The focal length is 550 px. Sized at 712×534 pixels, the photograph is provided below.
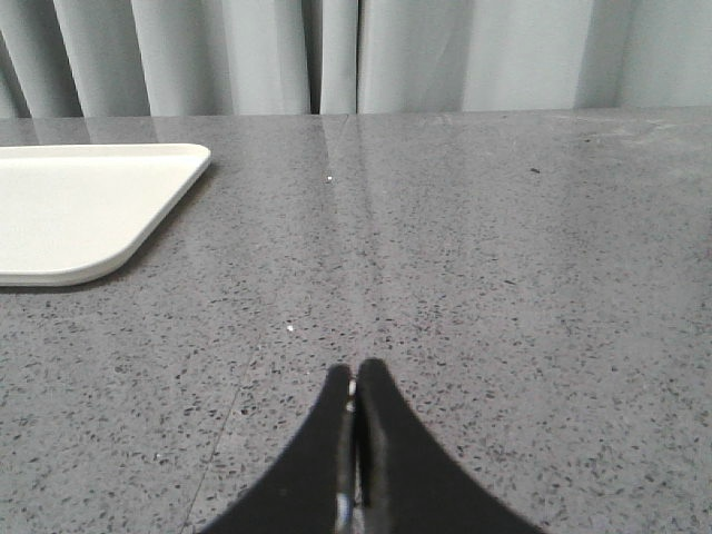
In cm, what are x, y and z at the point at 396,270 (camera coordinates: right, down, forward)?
(2.5, 0.9, 30.7)

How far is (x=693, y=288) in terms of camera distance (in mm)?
279

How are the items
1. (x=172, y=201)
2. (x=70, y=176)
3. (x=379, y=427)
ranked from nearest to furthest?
(x=379, y=427) → (x=172, y=201) → (x=70, y=176)

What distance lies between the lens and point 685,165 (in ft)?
1.418

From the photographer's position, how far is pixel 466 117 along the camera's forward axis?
583mm

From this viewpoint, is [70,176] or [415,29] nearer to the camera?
[70,176]

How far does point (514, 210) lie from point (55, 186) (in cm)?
35.2

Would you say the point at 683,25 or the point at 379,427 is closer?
the point at 379,427

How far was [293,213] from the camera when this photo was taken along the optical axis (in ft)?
1.255

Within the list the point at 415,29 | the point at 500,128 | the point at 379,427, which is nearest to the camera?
the point at 379,427

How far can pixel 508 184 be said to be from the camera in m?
0.412

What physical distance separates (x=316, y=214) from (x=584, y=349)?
20.0cm

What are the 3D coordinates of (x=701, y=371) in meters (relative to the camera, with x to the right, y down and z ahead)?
(0.143, 0.048, 0.226)

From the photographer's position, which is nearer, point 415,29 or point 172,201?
point 172,201

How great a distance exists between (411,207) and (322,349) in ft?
0.540

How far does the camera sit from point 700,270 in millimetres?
294

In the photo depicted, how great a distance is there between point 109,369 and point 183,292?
0.064 m

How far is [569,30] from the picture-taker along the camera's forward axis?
1.851ft

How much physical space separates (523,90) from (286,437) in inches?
20.63

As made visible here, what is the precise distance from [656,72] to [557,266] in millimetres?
423

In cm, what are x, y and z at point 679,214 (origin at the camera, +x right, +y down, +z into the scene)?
(21.0, -2.6, 35.6)

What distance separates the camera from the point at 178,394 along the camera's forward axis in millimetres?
226

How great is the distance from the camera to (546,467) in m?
0.188
